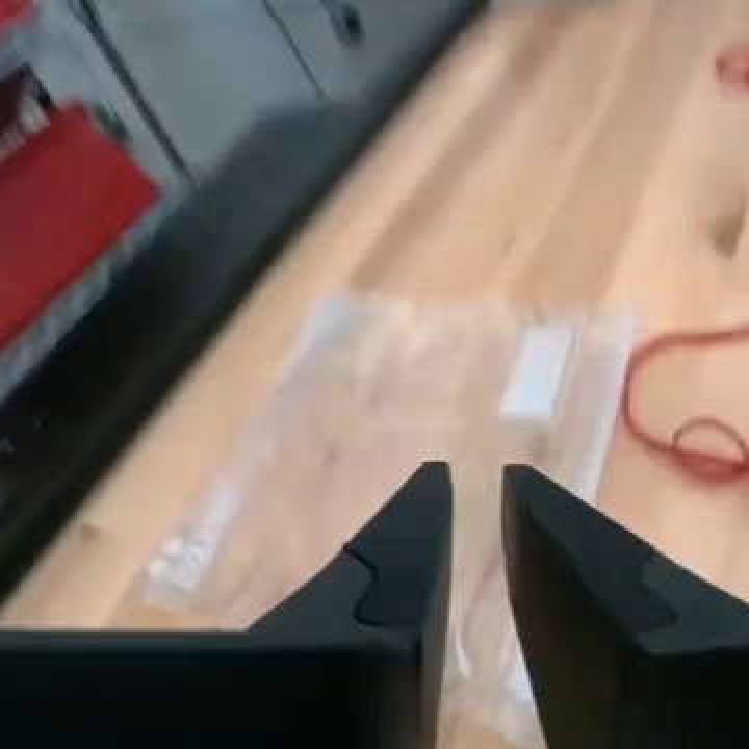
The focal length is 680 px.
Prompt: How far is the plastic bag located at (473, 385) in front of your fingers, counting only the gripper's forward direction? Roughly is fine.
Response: The plastic bag located at (473, 385) is 15 cm ahead.

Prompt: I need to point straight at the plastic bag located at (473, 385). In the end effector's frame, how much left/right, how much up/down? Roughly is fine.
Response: To center the plastic bag located at (473, 385) on the tool axis, the gripper moves 1 cm right and 4 cm down.

